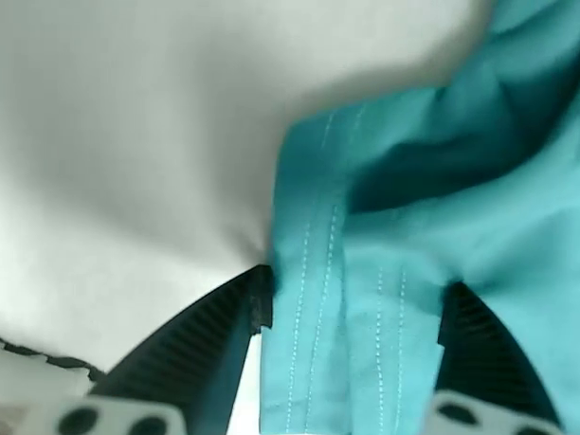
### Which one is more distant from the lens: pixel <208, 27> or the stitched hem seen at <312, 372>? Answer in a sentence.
The stitched hem seen at <312, 372> is further.

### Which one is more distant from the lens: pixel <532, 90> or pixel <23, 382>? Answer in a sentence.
Pixel <23, 382> is further.

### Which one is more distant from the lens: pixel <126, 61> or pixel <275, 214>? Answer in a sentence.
Pixel <275, 214> is further.

